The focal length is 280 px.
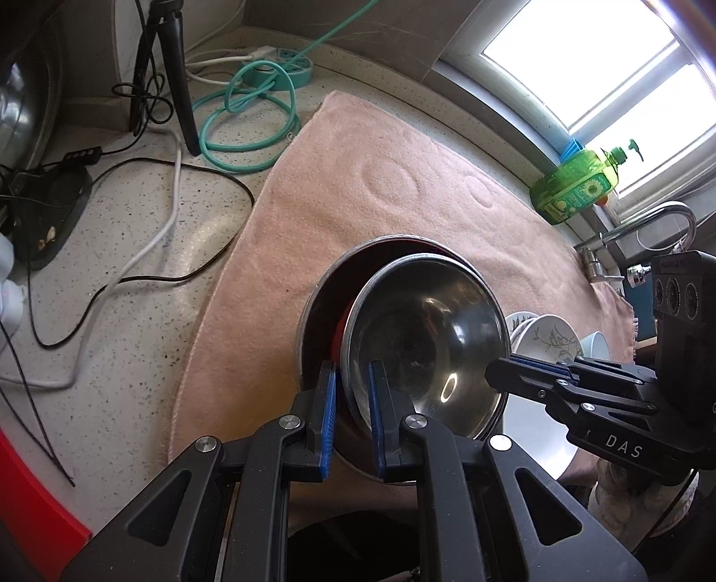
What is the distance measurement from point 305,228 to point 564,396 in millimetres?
208

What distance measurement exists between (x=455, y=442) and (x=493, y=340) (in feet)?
0.352

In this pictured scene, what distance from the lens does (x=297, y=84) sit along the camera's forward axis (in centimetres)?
30.3

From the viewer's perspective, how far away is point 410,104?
1.289ft

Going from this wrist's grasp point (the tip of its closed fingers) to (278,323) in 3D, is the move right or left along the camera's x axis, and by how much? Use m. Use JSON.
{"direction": "left", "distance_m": 0.050}

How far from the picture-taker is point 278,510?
0.154 ft

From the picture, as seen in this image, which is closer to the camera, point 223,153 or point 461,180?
point 223,153

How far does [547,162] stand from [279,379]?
598mm

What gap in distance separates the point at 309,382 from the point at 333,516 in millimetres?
147

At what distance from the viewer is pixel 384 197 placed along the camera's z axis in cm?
24.9

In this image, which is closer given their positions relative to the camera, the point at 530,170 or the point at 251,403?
the point at 251,403

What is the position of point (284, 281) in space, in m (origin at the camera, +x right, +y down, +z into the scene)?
(-0.048, -0.010, 0.193)

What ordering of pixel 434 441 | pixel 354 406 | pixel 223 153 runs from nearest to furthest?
pixel 434 441, pixel 354 406, pixel 223 153

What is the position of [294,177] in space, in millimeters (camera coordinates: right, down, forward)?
(-50, -101, 216)

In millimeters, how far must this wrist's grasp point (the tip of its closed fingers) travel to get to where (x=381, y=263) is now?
55

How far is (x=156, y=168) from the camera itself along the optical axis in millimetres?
207

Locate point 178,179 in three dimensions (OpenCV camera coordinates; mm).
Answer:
(-167, -112, 208)

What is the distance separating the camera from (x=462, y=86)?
345 millimetres

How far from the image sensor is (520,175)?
0.449 metres

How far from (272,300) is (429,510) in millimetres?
164

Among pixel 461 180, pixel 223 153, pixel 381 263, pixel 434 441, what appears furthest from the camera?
pixel 461 180

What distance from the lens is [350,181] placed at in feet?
0.788

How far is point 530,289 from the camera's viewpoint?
29.6 cm

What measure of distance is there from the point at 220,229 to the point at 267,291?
0.085 meters

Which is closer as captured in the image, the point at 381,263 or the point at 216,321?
the point at 381,263

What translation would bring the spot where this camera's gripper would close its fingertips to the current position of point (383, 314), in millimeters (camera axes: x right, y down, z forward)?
(17, -25, 19)

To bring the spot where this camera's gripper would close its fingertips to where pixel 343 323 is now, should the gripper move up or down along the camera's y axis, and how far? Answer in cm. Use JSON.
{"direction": "up", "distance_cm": 2.3}
